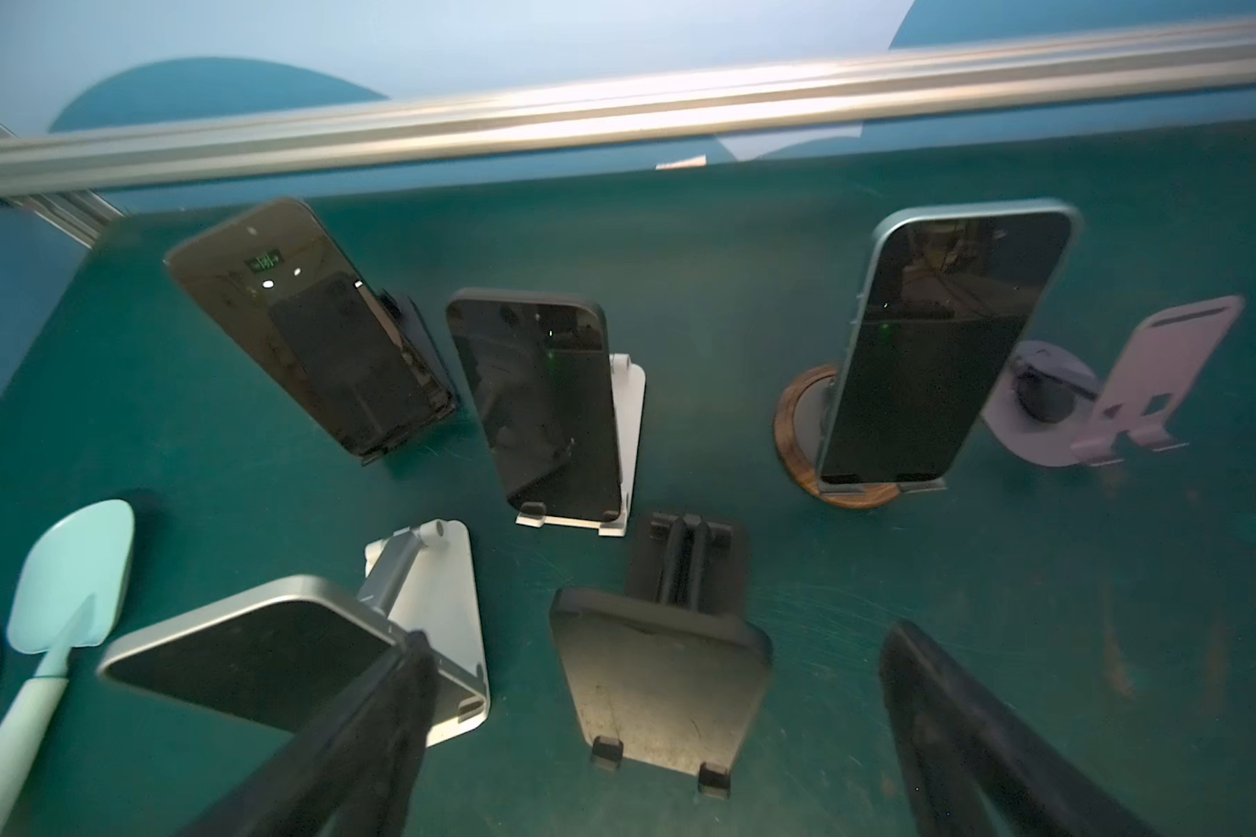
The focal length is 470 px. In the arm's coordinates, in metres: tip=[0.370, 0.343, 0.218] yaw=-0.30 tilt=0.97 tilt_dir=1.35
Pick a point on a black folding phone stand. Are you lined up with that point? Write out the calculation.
Black folding phone stand: at (666, 660)
Going straight down, the gripper lands at: (664, 657)
Offset right in the image ~ 0.000 m
Offset up in the image ~ -0.001 m
Image right, in the arm's axes = (cos(yaw), sin(yaw)) = (cos(-0.30), sin(-0.30)) = (0.955, -0.296)
Image up, in the arm's axes = (-sin(yaw), cos(yaw)) = (0.296, 0.955)
Move = offset right * image right + offset up * image up = 0.000 * (0.955, -0.296) + (-0.001) * (0.296, 0.955) = (0.000, -0.001) m
Target = tip + move = (0.370, 0.343) + (0.000, -0.001) = (0.370, 0.342) m
Length of the move = sqrt(0.000**2 + (-0.001)**2) = 0.001 m
Lined up (within 0.02 m)? 0.001 < 0.02, so yes
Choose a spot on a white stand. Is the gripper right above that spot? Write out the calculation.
White stand: at (629, 376)
Going straight down, the gripper lands at: (664, 657)
Offset right in the image ~ -0.030 m
Offset up in the image ~ 0.167 m
Image right, in the arm's axes = (cos(yaw), sin(yaw)) = (cos(-0.30), sin(-0.30)) = (0.955, -0.296)
Image up, in the arm's axes = (-sin(yaw), cos(yaw)) = (0.296, 0.955)
Move = offset right * image right + offset up * image up = -0.030 * (0.955, -0.296) + 0.167 * (0.296, 0.955) = (0.021, 0.168) m
Target = tip + move = (0.370, 0.343) + (0.021, 0.168) = (0.391, 0.511) m
Length of the move = sqrt(0.021**2 + 0.168**2) = 0.169 m
Lined up (within 0.02 m)? 0.169 >= 0.02, so no
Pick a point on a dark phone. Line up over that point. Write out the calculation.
Dark phone: at (531, 341)
Going straight down, the gripper lands at: (664, 657)
Offset right in the image ~ -0.056 m
Offset up in the image ~ 0.116 m
Image right, in the arm's axes = (cos(yaw), sin(yaw)) = (cos(-0.30), sin(-0.30)) = (0.955, -0.296)
Image up, in the arm's axes = (-sin(yaw), cos(yaw)) = (0.296, 0.955)
Move = offset right * image right + offset up * image up = -0.056 * (0.955, -0.296) + 0.116 * (0.296, 0.955) = (-0.019, 0.127) m
Target = tip + move = (0.370, 0.343) + (-0.019, 0.127) = (0.351, 0.470) m
Length of the move = sqrt((-0.019)**2 + 0.127**2) = 0.128 m
Lined up to begin with (within 0.02 m)? 0.128 >= 0.02, so no
